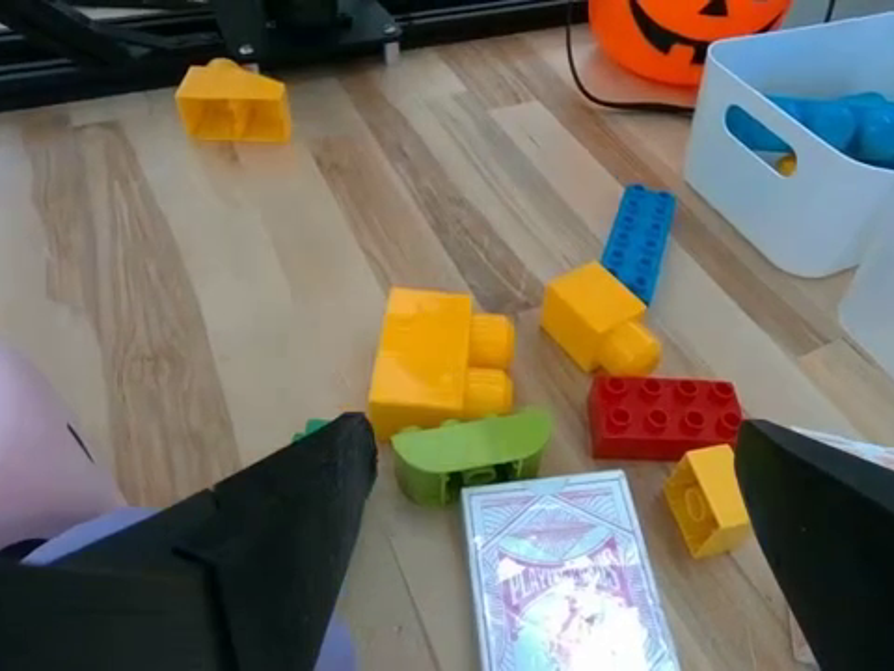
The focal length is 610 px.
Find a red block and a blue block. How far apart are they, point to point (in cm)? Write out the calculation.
Red block: at (658, 418), depth ~ 26.0 cm
Blue block: at (634, 252), depth ~ 34.0 cm
Offset across the image ~ 8.3 cm
Depth offset = 34.0 - 26.0 = 8.0 cm
Straight-line distance = sqrt(offset across the image**2 + depth offset**2) = sqrt(8.3**2 + 8.0**2) = 11.5 cm
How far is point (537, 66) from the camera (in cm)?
49.1
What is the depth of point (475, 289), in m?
0.327
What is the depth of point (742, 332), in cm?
32.3
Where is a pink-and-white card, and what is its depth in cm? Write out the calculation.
Position in the image: (567, 602)
Opposite edges: (473, 591), (650, 569)
Size in pixels = sqrt((650 - 473)**2 + (591 - 569)**2) = 178 px
Real size ~ 6.4 cm
Depth = focal length * real size / size in pixels = 610 * 6.4 / 178 = 21.9 cm
